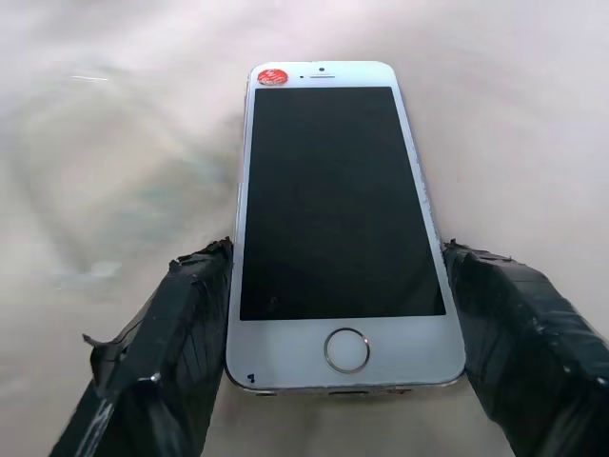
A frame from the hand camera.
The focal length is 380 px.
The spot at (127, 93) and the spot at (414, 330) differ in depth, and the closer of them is the spot at (414, 330).
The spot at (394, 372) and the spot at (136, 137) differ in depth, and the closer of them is the spot at (394, 372).
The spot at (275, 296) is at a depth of 92 millimeters.
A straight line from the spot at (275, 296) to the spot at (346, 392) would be 27 millimeters long.
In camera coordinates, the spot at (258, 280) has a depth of 95 millimeters.
